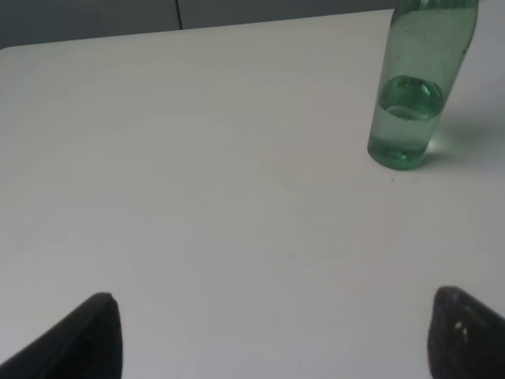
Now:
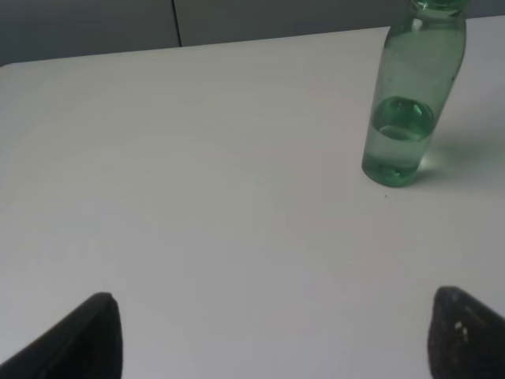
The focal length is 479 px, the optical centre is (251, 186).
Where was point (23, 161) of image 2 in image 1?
[21, 144]
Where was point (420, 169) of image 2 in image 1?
[427, 152]
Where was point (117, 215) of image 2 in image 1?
[117, 199]
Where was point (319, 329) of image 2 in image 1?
[324, 314]
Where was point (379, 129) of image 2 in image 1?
[386, 109]
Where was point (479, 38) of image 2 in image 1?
[487, 20]
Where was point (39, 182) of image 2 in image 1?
[37, 166]
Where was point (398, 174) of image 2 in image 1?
[405, 156]
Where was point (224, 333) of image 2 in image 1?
[226, 317]
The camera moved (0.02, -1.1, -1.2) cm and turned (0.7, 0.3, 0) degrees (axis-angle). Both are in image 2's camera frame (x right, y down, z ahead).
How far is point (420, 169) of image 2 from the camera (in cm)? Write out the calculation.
In image 1: (427, 152)
Lens distortion: small
With the camera's turn undone = (427, 152) rotated by (-0.7, -0.3, 0) degrees = (424, 158)
Disparity in y = 158 - 169 = -11 px
Pixels from centre = 158 - 186 = -28 px
Depth = (focal length · move down - pixels from centre · move ahead) / disparity = (479 · (-1.1) - (-28) · (-1.2)) / (-11) = (-526.9 - 33.6) / (-11) = -560.5 / (-11) = 51.0 cm
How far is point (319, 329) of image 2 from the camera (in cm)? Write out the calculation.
In image 1: (324, 314)
Lens distortion: small
With the camera's turn undone = (324, 314) rotated by (-0.7, -0.3, 0) degrees = (322, 320)
Disparity in y = 320 - 329 = -9 px, too small to triangulate
Estimated depth ≈ 40.0 cm
